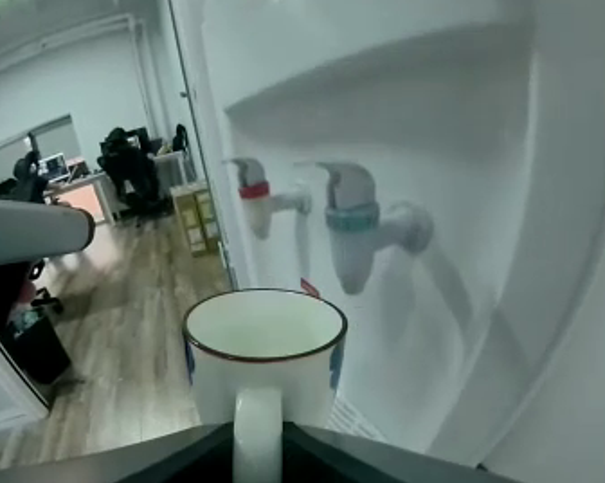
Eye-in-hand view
Depth reading at the red tap seen at (x=254, y=193)?
[1] 8.9 cm [2] 20.8 cm [3] 13.6 cm
[2]
Depth reading at pixel (x=380, y=87)?
[1] 13.1 cm [2] 6.9 cm
[1]
Depth reading at the blue tap seen at (x=352, y=215)?
[1] 12.3 cm [2] 22.1 cm
[1]
Depth reading at pixel (x=65, y=74)?
[1] 286.5 cm [2] 612.4 cm
[1]
Depth reading at pixel (x=366, y=339)?
[1] 21.0 cm [2] 13.7 cm
[1]
Depth reading at pixel (x=384, y=262)?
[1] 17.7 cm [2] 4.5 cm [3] 7.1 cm [4] 11.2 cm
[1]
Who is nearer to the camera, pixel (x=366, y=60) or pixel (x=180, y=139)?
[1] pixel (x=180, y=139) [2] pixel (x=366, y=60)
[2]
Could you estimate how far pixel (x=371, y=45) is from the camera?
[1] 23.0 cm [2] 11.2 cm [3] 47.0 cm
[2]
